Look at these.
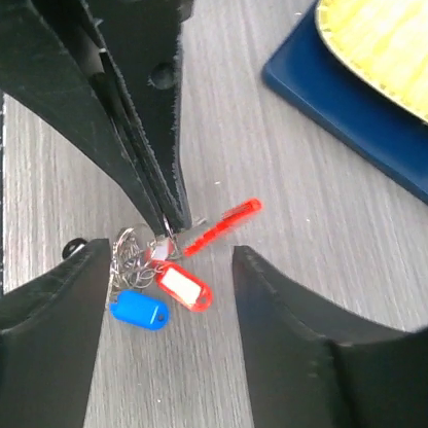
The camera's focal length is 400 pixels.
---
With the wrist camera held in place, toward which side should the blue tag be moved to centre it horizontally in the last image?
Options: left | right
right
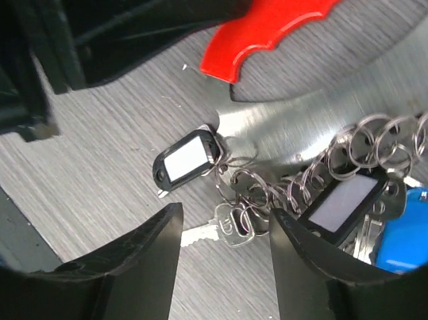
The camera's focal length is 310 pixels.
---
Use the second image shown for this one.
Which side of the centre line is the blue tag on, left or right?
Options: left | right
right
